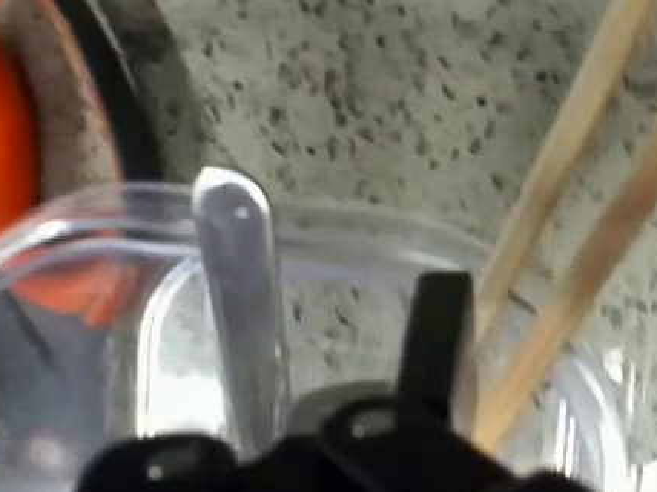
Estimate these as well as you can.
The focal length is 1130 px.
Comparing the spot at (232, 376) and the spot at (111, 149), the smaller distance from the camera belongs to the spot at (232, 376).
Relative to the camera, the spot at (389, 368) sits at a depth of 25.7 cm.
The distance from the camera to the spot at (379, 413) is 12.1 cm.
